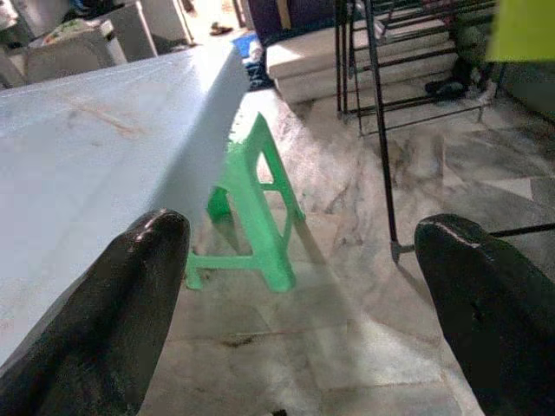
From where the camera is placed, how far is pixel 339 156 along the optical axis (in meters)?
1.20

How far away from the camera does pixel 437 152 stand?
112.1cm

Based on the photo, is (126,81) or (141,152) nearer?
(141,152)

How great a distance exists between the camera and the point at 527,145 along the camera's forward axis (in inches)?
41.62

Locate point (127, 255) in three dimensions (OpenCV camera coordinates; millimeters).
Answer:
(-31, 9, 71)

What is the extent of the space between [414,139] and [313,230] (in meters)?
0.51

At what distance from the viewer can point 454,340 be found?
0.08 m

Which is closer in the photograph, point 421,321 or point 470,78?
point 421,321

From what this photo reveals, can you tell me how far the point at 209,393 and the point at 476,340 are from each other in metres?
0.78

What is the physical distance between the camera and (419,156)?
1.13 meters

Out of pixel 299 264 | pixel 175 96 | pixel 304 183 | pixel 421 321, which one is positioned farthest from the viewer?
pixel 304 183

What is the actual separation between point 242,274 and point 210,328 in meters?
0.16

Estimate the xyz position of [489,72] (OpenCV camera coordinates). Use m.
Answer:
(0.716, -0.472, 1.209)

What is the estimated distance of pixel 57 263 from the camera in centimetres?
13.8

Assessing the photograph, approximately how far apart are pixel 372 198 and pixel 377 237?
6.03 inches

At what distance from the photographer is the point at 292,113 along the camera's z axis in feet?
4.84

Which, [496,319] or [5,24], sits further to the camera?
[5,24]

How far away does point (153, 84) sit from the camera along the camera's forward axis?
0.28 m

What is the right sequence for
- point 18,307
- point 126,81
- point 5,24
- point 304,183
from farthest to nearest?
point 5,24, point 304,183, point 126,81, point 18,307

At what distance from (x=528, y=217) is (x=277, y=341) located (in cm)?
69.0

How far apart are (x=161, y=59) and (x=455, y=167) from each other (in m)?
0.97

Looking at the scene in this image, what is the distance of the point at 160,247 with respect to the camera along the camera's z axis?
0.264 feet

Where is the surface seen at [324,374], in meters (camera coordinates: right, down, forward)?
(0.086, 0.339, 0.714)
